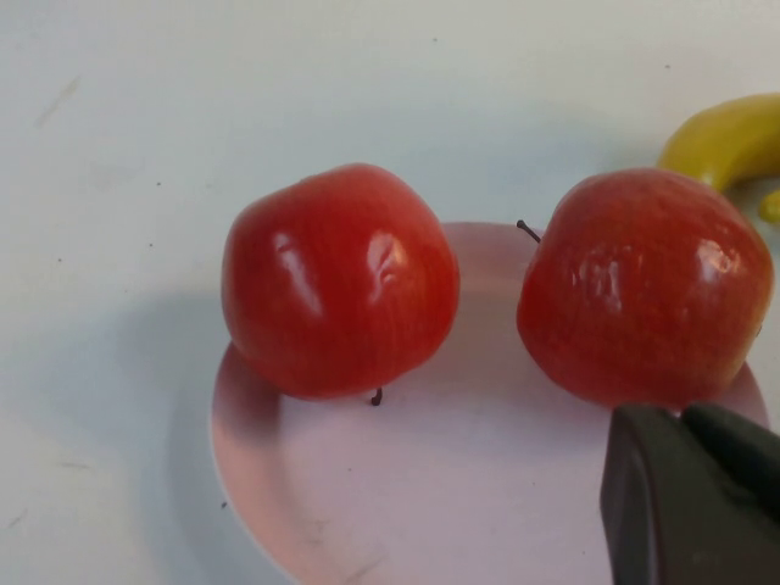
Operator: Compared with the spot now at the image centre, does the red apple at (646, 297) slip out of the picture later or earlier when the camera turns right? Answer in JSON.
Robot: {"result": "later"}
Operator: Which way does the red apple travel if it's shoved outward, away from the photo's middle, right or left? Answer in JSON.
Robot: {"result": "right"}
